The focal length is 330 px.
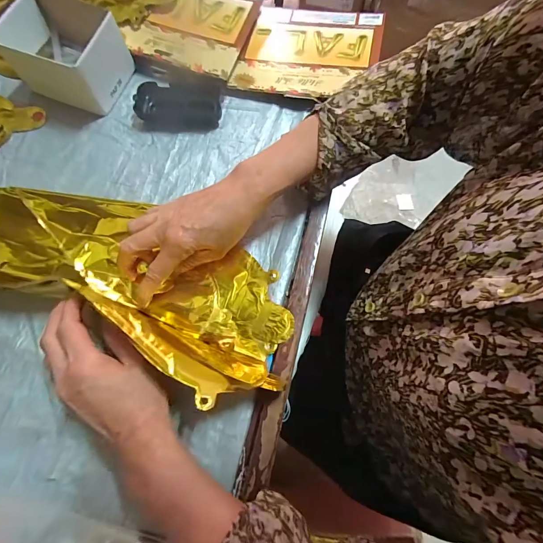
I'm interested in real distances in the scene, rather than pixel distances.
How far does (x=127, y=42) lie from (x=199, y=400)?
1.558 ft

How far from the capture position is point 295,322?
13.56 inches

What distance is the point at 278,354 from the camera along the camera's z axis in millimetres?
334

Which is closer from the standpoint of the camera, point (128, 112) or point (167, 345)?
point (167, 345)

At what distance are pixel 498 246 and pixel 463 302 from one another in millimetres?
43

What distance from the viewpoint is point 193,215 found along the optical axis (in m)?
0.316

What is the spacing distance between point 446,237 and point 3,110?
0.562m

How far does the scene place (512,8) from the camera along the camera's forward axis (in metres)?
0.246

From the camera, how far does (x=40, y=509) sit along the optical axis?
0.297 meters

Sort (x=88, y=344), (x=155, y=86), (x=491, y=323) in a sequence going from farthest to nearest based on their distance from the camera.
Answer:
(x=155, y=86)
(x=88, y=344)
(x=491, y=323)

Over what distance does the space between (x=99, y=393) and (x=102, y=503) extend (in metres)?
0.121

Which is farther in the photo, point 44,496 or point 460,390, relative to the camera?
point 44,496

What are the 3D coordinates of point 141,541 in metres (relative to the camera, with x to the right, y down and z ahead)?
(-0.113, 0.232, 0.288)

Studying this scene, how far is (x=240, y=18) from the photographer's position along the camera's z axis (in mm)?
444

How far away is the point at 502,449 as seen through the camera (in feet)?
0.600

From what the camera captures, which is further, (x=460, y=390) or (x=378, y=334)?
(x=378, y=334)

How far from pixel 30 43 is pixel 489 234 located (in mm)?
576

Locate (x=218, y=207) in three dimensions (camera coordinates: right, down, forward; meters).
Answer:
(-0.052, -0.062, 0.316)

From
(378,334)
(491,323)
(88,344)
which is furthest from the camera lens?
(378,334)

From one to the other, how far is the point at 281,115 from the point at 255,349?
0.307 m

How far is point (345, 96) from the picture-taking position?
312mm

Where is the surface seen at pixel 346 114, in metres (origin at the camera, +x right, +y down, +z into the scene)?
(0.070, -0.148, 0.307)

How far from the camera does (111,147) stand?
41.8 centimetres
